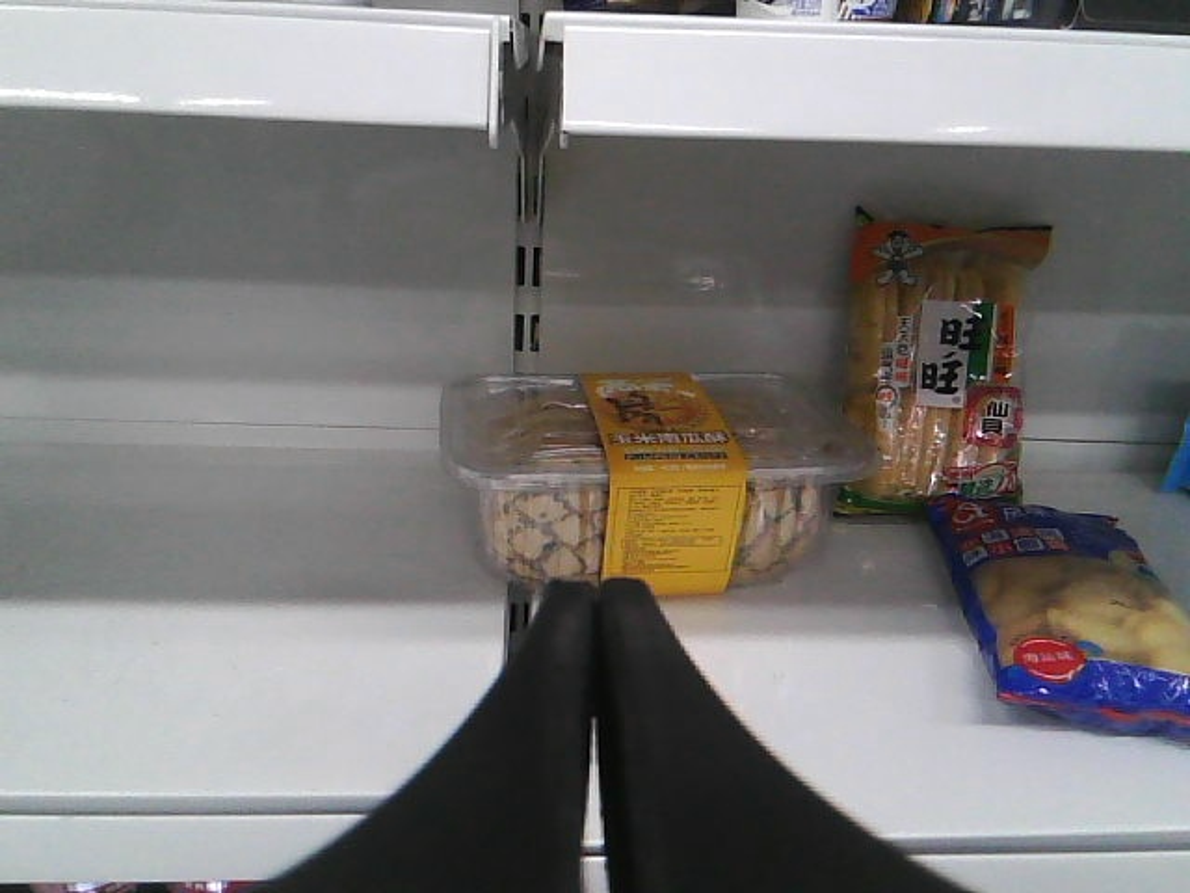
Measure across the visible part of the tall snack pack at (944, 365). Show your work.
Real size ≈ 17.6 cm
Endpoints: (938, 494), (951, 227)
Apparent size = √((951 − 938)² + (494 − 227)²) = 267 px
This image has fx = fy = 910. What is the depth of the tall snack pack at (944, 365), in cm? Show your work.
Distance from the camera = focal length × real size ÷ apparent size = 910 × 17.6 ÷ 267 = 60.0 cm
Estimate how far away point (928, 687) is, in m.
0.455
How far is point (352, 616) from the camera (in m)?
0.492
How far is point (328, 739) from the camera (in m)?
0.406
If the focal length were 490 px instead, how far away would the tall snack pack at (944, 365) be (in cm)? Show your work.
Distance from the camera = focal length × real size ÷ apparent size = 490 × 17.6 ÷ 267 = 32.3 cm
